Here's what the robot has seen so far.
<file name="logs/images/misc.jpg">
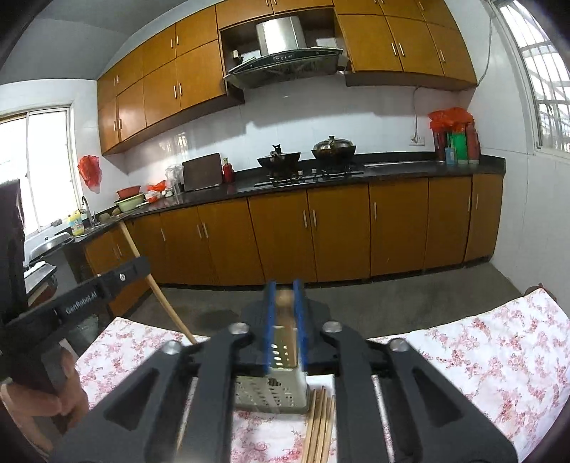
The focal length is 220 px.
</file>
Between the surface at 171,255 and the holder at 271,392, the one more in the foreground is the holder at 271,392.
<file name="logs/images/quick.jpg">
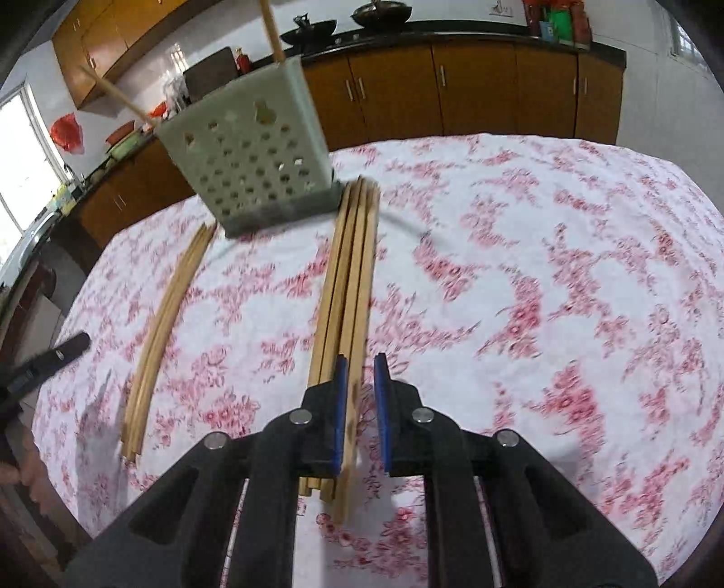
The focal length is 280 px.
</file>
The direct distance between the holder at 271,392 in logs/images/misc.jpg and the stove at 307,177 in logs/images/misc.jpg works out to 4 feet.
